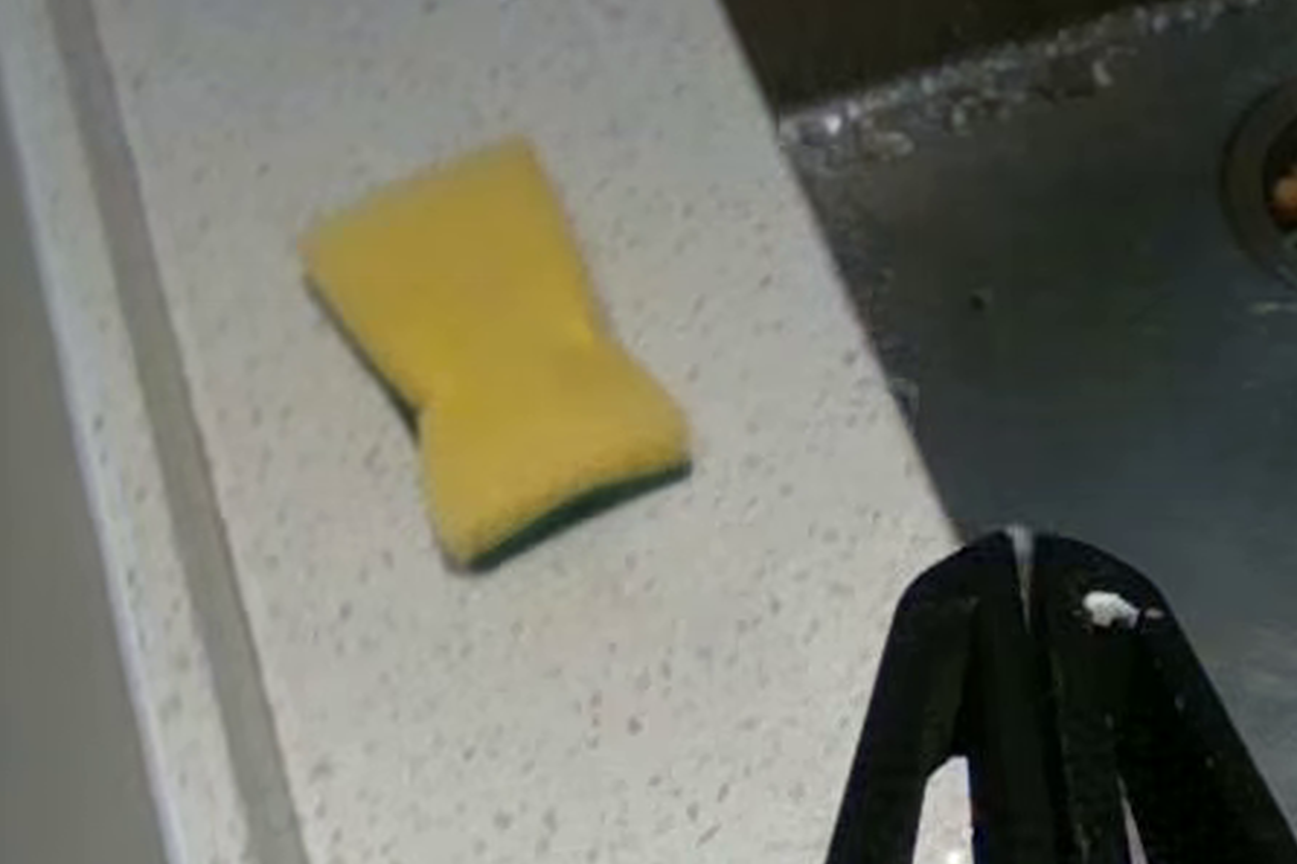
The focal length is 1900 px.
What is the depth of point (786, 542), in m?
0.41
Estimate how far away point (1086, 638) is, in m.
0.13
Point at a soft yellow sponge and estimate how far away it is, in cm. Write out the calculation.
Pixel: (440, 260)
Edges: (399, 394), (595, 298)
Apparent span = sqrt((595 - 399)**2 + (394 - 298)**2) = 218 px
Actual span ~ 4.7 cm
Depth = focal length * actual span / apparent span = 1900 * 4.7 / 218 = 41.0 cm
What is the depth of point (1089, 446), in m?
0.71
